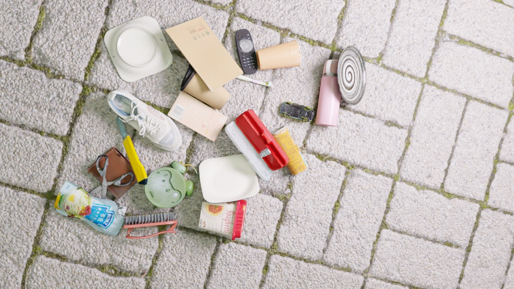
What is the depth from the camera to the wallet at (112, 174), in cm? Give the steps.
Opposite edges: (99, 156), (131, 187)
True size across the view ≈ 12.9 cm
Size in pixels = √((131 − 99)² + (187 − 156)²) = 45 px
Focal length ≈ 370 px
Distance from the camera = focal length × true size ÷ size in pixels = 370 × 12.9 ÷ 45 = 106.1 cm
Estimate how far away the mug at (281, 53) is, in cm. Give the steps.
Opposite edges: (257, 60), (300, 53)
True size across the view ≈ 13.1 cm
Size in pixels = √((300 − 257)² + (60 − 53)²) = 44 px
Distance from the camera = focal length × true size ÷ size in pixels = 370 × 13.1 ÷ 44 = 110.2 cm
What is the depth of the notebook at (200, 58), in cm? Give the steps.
Opposite edges: (182, 23), (227, 82)
True size across the view ≈ 21.1 cm
Size in pixels = √((227 − 182)² + (82 − 23)²) = 74 px
Distance from the camera = focal length × true size ÷ size in pixels = 370 × 21.1 ÷ 74 = 105.5 cm
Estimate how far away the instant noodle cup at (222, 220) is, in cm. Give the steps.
Opposite edges: (199, 220), (244, 219)
True size across the view ≈ 13.3 cm
Size in pixels = √((244 − 199)² + (220 − 219)²) = 45 px
Distance from the camera = focal length × true size ÷ size in pixels = 370 × 13.3 ÷ 45 = 109.4 cm
